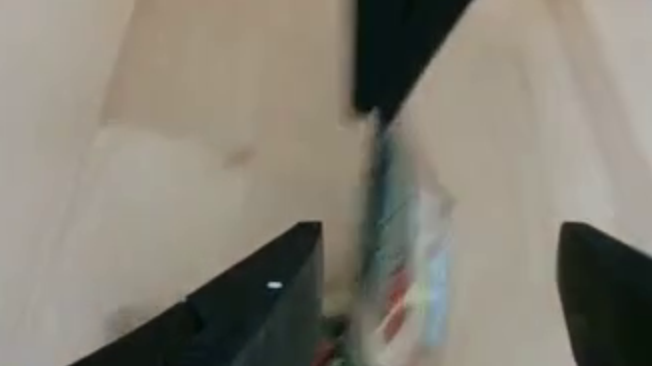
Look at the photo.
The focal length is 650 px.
Prompt: depth of pixel (581, 351)
I need it in centimeters. Leave out the unit.
Response: 9.4

Prompt: how far is it pixel (337, 173) to pixel (133, 263)
I need it in centimeters. Leave out the unit.
Response: 7.1

Prompt: So how far away from us is pixel (585, 345) in this picture? I need it in centimeters. Leave out the unit.
Response: 9.2

Prompt: How far does pixel (301, 145) lie from the point of view of this shot? I need it in centimeters. Leave out the unit.
Response: 22.1

